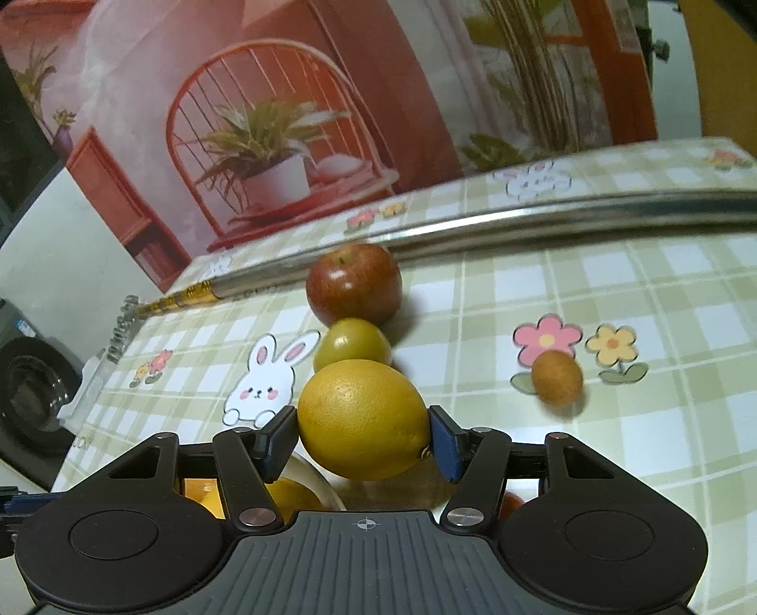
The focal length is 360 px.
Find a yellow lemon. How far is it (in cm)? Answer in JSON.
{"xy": [363, 419], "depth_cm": 11.8}
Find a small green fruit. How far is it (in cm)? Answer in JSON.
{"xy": [353, 343], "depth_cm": 19.8}
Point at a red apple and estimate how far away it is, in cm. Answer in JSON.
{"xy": [354, 286], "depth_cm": 22.5}
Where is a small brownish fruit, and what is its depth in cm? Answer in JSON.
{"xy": [557, 379], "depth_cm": 14.7}
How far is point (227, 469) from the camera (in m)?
0.074
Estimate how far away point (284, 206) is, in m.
0.668
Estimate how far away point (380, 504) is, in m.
0.166
